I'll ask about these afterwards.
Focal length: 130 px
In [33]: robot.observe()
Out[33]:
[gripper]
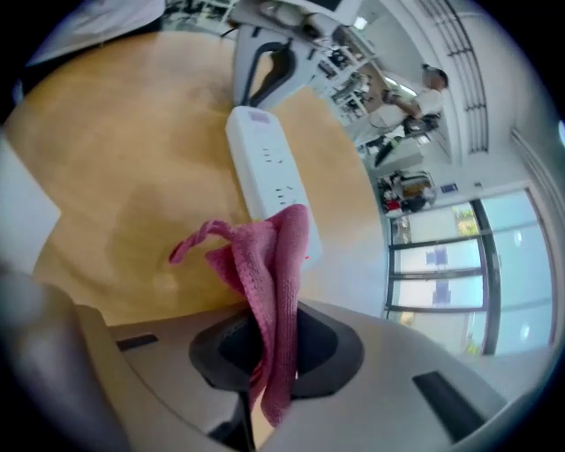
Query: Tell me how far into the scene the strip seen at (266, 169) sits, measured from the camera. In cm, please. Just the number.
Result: 12.2
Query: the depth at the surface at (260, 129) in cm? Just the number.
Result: 12.1
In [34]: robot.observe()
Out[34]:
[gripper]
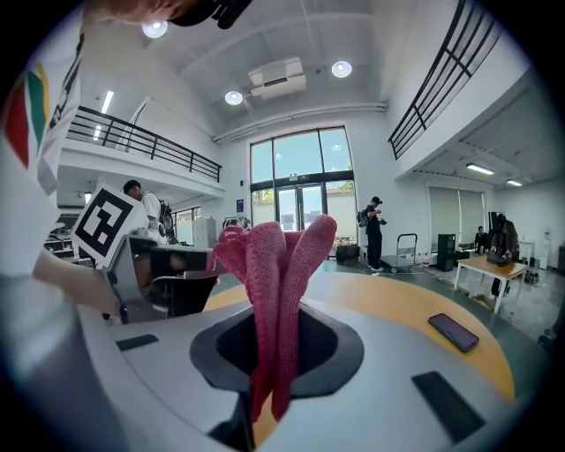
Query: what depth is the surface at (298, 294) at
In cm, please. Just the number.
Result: 8.2
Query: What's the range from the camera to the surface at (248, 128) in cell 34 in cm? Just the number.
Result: 400.8
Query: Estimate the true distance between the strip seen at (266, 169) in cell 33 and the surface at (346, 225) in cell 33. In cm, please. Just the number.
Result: 20.5
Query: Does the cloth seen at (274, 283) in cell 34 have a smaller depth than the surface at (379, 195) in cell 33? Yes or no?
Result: Yes
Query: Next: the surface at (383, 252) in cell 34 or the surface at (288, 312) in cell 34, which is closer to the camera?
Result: surface at (288, 312) in cell 34
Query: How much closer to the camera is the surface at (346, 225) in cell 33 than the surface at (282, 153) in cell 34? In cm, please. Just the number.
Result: 402.8
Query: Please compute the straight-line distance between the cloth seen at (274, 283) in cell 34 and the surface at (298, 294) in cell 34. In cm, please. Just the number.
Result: 1.8
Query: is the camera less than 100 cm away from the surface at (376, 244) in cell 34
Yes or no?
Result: No
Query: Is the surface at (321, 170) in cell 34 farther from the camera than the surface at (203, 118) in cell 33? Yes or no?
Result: Yes
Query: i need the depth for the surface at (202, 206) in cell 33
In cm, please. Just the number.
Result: 11.5
